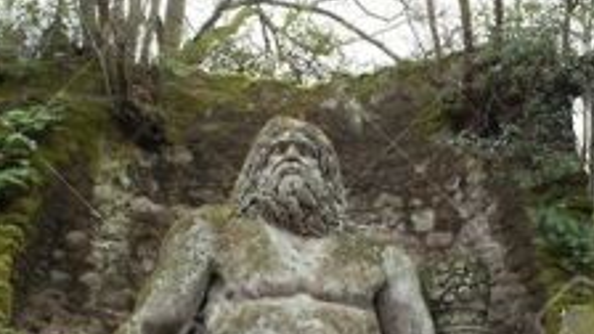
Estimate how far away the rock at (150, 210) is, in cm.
864.8
